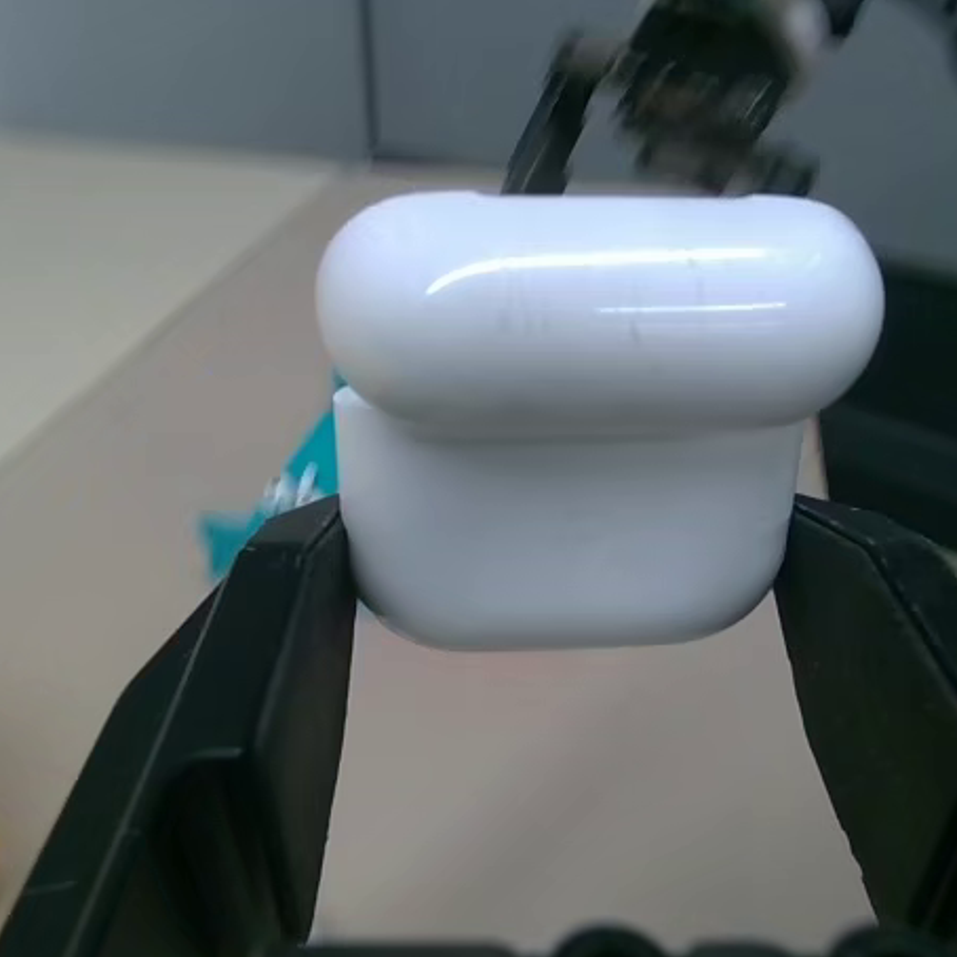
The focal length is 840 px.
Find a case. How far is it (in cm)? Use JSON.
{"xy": [599, 414], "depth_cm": 7.4}
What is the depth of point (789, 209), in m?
0.076
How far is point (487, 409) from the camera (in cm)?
7.3
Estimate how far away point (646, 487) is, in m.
0.084
